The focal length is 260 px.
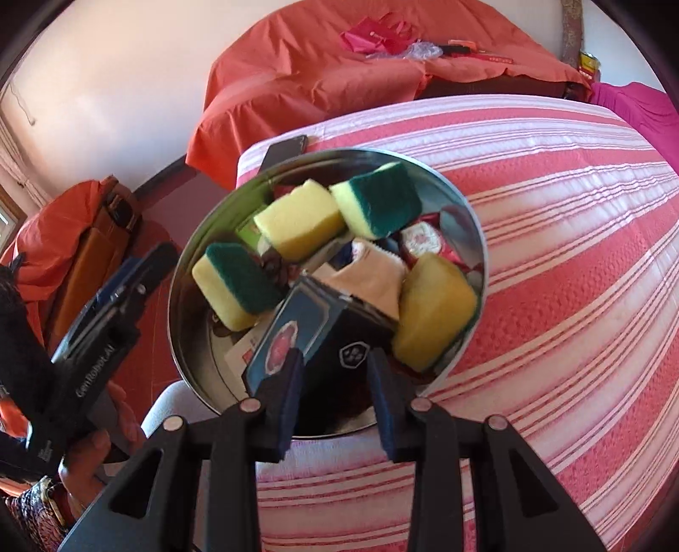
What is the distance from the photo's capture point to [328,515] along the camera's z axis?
0.468 feet

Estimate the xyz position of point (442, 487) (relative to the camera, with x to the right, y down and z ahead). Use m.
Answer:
(0.026, 0.045, 0.043)

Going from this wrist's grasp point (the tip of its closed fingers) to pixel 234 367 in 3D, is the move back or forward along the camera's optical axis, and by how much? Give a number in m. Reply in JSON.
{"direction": "forward", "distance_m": 0.062}

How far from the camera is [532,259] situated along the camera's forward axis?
0.197 metres

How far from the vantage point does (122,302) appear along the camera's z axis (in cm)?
10.1

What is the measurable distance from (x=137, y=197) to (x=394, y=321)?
8.191 ft

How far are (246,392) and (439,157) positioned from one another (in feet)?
1.157

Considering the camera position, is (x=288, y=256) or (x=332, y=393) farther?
(x=288, y=256)

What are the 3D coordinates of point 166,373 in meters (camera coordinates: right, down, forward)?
(-0.607, 0.304, 0.783)

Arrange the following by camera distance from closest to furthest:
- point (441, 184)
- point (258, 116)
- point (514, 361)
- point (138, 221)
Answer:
point (514, 361) → point (441, 184) → point (258, 116) → point (138, 221)

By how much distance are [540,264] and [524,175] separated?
0.148 metres

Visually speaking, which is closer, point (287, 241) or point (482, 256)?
point (482, 256)

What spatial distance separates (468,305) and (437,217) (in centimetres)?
11.7

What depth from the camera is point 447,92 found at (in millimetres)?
719

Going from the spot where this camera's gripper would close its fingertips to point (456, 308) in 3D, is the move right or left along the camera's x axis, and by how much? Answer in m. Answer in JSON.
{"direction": "right", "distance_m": 0.062}

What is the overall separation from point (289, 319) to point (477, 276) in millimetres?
123

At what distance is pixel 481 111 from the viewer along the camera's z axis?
0.347m

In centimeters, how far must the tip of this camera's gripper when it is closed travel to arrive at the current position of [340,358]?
0.4

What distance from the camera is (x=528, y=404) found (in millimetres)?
144

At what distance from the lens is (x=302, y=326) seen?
141 mm

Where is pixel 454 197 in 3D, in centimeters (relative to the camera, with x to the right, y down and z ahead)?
(9.7, -7.4, 18.0)

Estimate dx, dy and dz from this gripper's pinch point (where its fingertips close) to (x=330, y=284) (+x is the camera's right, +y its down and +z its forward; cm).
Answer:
(-0.2, -4.0, 2.0)

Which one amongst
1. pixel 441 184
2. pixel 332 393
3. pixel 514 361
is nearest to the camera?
pixel 332 393

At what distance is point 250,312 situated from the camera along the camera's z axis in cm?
18.5

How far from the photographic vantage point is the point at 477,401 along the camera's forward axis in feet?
0.524

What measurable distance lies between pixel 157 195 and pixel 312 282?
2.285 meters
